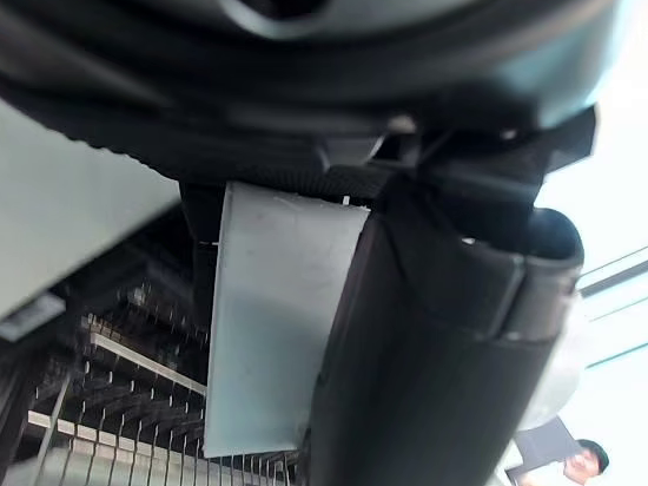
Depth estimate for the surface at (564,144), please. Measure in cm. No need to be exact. 6
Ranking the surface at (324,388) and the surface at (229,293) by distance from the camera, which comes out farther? surface at (229,293)
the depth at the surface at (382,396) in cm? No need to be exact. 6
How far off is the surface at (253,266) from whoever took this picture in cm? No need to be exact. 10
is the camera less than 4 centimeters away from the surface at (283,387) Nope
